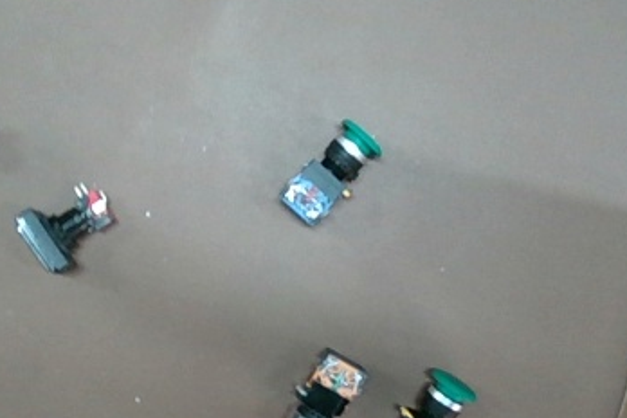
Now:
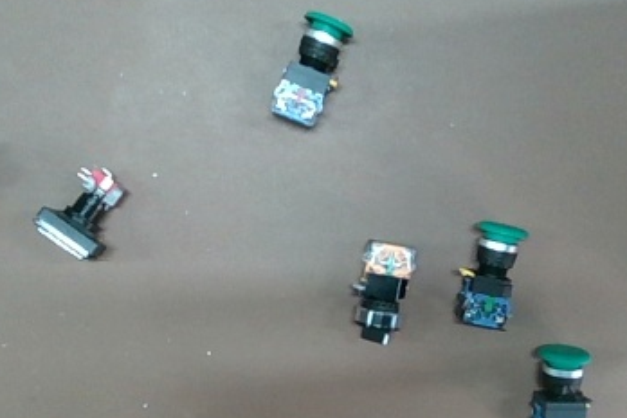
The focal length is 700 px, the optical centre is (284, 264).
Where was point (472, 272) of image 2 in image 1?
[412, 415]
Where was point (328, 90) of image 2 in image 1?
[339, 198]
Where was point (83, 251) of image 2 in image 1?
[52, 263]
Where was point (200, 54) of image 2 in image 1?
[232, 119]
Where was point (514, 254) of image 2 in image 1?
[456, 413]
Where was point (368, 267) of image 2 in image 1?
[316, 375]
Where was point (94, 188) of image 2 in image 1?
[85, 207]
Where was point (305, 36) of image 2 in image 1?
[335, 141]
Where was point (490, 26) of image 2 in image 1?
[510, 192]
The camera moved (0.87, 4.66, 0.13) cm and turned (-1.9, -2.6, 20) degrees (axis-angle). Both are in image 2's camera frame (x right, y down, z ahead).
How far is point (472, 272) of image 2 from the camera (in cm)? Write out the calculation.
Match in image 1: (412, 415)
Lens distortion: small
Corrected for the turn = (412, 415) rotated by (1.9, 2.6, -20) degrees = (484, 334)
Shift in y = 334 - 272 = 62 px
Pixels from centre = 334 - 264 = 70 px
Depth = (focal length * move down - pixels from centre * move ahead) / shift = (700 * 4.66 - 70 * 0.13) / 62 = (3262 - 9.1) / 62 = 3252.9 / 62 = 52.5 cm
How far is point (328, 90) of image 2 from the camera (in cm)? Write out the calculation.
Match in image 1: (339, 198)
Lens distortion: small
Corrected for the turn = (339, 198) rotated by (1.9, 2.6, -20) degrees = (341, 154)
Shift in y = 154 - 90 = 64 px
Pixels from centre = 154 - 264 = -110 px
Depth = (focal length * move down - pixels from centre * move ahead) / shift = (700 * 4.66 - (-110) * 0.13) / 64 = (3262 - (-14.3)) / 64 = 3276.3 / 64 = 51.2 cm
